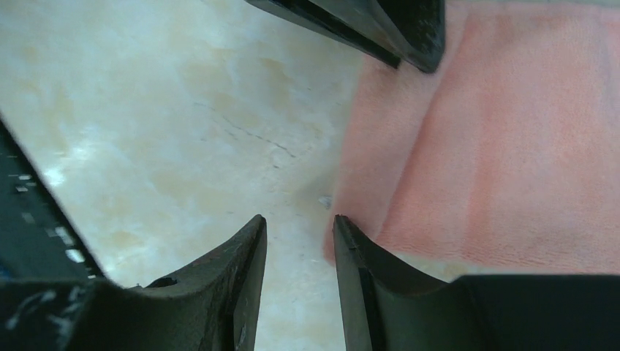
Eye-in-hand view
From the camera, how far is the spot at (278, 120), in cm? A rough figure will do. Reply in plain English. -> The spot at (278, 120) appears at a camera distance of 18 cm.
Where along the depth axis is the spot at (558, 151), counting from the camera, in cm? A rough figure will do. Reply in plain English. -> Measured from the camera, the spot at (558, 151) is 15 cm away.
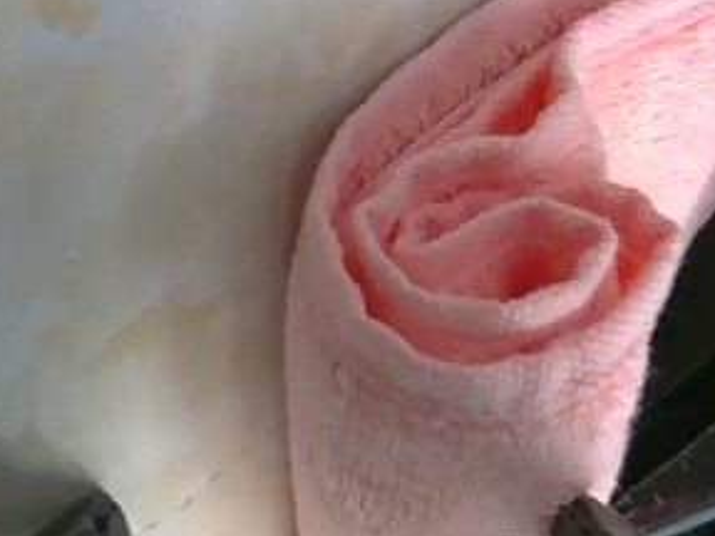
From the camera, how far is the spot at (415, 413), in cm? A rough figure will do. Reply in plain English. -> The spot at (415, 413) appears at a camera distance of 14 cm.
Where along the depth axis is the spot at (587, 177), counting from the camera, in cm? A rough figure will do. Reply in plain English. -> Measured from the camera, the spot at (587, 177) is 14 cm away.
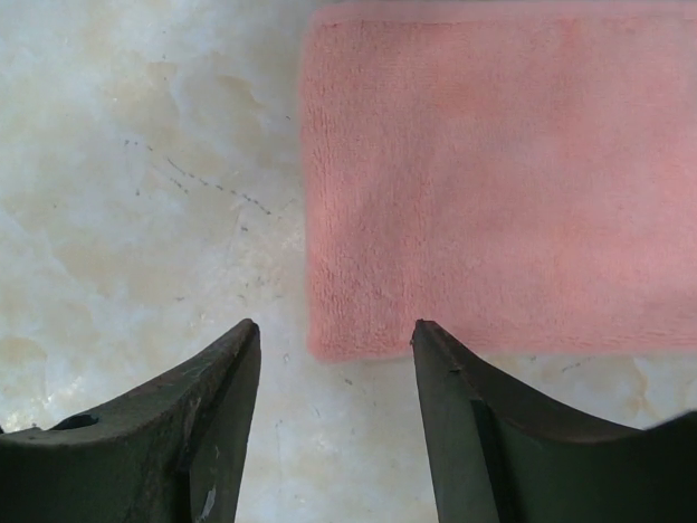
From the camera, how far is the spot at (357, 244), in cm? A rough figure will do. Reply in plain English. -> The spot at (357, 244) appears at a camera distance of 20 cm.
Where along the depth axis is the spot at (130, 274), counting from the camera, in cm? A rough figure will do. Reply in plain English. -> Measured from the camera, the spot at (130, 274) is 21 cm away.
